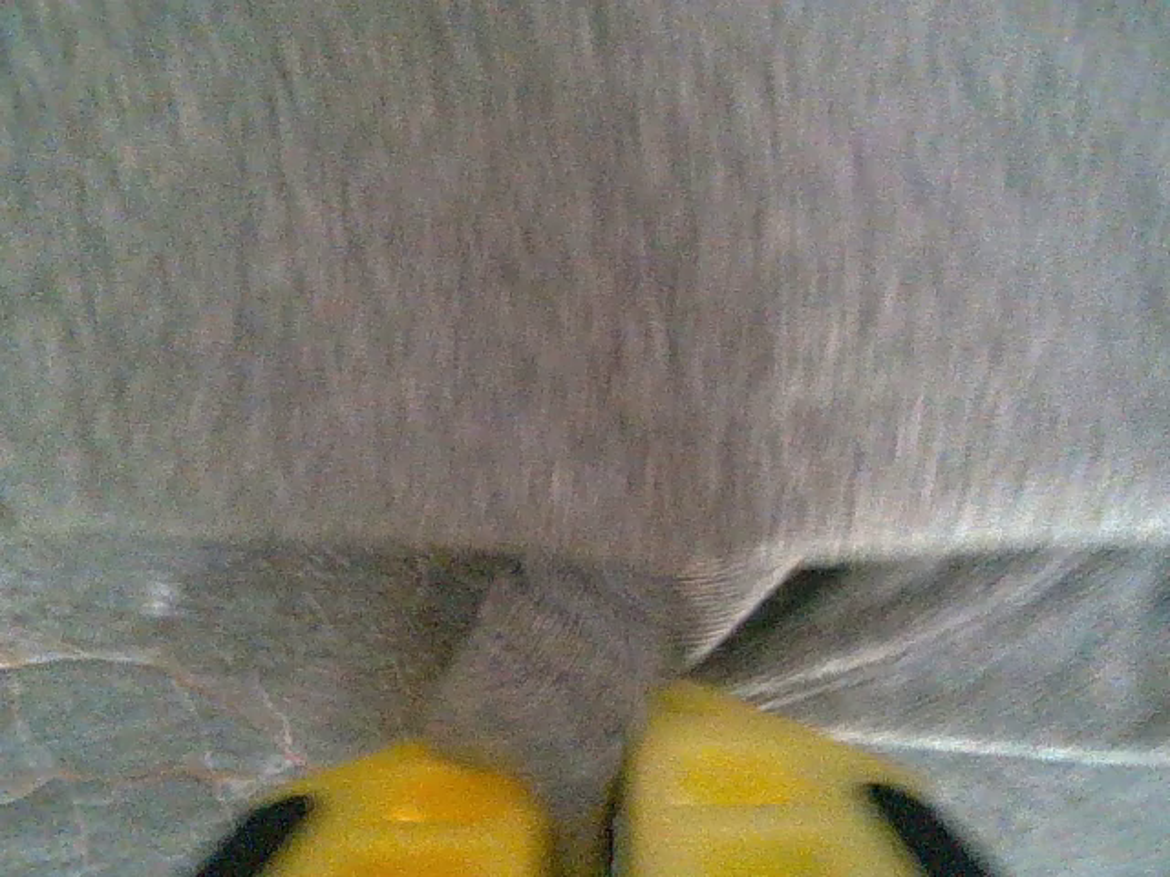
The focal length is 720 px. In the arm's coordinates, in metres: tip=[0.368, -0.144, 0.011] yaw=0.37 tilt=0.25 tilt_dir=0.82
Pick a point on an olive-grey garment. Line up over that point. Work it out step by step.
Olive-grey garment: at (551, 667)
Spot straight below the gripper: (585, 706)
Gap right in the image ≈ -0.005 m
Gap up in the image ≈ 0.011 m
Image right, in the arm's axes = (cos(yaw), sin(yaw)) = (cos(0.37), sin(0.37)) = (0.932, 0.362)
Image up, in the arm's axes = (-sin(yaw), cos(yaw)) = (-0.362, 0.932)
Move = gap right × image right + gap up × image up = -0.005 × (0.932, 0.362) + 0.011 × (-0.362, 0.932) = (-0.009, 0.008) m
Goal = tip + move = (0.368, -0.144) + (-0.009, 0.008) = (0.359, -0.136) m
Distance to move = √((-0.009)² + 0.008²) = 0.012 m
Already lined up (within 0.02 m)? 0.012 < 0.02, so yes
